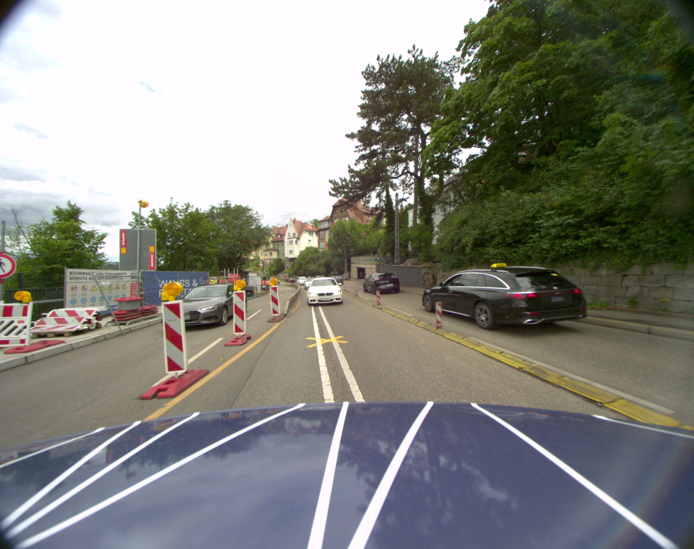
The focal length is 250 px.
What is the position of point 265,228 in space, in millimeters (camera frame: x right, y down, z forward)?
(-13068, -7331, 40403)

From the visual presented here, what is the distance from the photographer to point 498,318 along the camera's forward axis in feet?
17.8

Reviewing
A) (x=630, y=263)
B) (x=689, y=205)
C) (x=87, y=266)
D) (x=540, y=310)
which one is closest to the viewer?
(x=540, y=310)

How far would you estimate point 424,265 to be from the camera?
18739 millimetres

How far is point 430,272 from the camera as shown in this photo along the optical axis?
1804cm

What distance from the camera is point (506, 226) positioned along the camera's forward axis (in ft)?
32.3

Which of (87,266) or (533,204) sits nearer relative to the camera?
(533,204)

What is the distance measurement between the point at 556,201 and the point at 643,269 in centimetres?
277

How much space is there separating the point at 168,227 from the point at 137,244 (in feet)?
32.0

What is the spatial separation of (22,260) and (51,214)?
13.8 feet

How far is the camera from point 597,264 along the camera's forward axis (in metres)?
7.24

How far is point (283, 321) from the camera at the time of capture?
9.21 metres

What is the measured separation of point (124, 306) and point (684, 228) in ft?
51.8

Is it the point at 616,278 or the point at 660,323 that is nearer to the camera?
the point at 660,323

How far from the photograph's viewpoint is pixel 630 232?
644 cm

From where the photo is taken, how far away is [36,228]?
32.6 feet

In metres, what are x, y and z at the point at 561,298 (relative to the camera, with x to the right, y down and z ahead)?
(4.18, 0.47, 4.85)

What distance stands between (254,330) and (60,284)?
29.4 ft

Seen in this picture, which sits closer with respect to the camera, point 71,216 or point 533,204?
point 533,204

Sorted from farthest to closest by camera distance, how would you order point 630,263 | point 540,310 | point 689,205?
1. point 630,263
2. point 689,205
3. point 540,310

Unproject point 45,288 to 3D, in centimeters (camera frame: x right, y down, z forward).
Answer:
(-1180, 55, 976)

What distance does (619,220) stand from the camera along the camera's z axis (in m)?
6.75

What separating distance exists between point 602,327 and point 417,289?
508 inches
